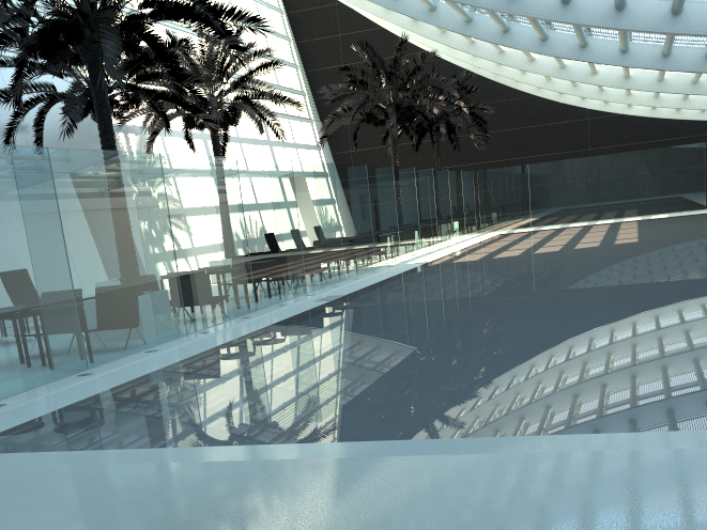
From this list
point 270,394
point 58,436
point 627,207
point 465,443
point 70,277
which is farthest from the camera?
point 627,207

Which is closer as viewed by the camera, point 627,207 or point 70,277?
point 70,277

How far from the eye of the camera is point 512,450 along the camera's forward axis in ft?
19.0

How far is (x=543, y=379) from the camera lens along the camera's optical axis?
8.08 m

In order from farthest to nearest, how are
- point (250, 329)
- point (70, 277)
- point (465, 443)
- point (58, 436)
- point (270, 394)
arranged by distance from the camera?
point (250, 329) > point (70, 277) > point (270, 394) > point (58, 436) > point (465, 443)

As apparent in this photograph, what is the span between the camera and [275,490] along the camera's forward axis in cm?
533

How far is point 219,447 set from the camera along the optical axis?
6.79m

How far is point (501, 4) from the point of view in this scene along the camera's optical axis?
18.7 meters

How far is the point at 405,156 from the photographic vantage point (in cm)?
4469

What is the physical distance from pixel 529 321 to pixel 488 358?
8.77 feet

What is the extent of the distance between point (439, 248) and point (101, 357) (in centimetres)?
2213

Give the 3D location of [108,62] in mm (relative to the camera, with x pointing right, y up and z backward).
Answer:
(-3279, 2634, -13321)

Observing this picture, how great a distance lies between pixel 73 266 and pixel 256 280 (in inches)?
229

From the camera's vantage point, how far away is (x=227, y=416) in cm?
795

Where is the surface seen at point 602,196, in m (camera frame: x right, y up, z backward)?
(10.47, 2.76, -41.16)

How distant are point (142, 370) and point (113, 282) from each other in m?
1.67

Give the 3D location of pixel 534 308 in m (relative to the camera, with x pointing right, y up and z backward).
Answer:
(2.53, -0.61, -13.32)

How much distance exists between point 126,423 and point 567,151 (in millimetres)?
36895

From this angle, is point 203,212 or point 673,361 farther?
point 203,212

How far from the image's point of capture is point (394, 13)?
31514mm

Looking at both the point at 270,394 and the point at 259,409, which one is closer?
the point at 259,409

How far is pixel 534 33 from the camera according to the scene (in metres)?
24.5

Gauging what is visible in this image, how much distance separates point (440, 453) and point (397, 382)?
2845 mm
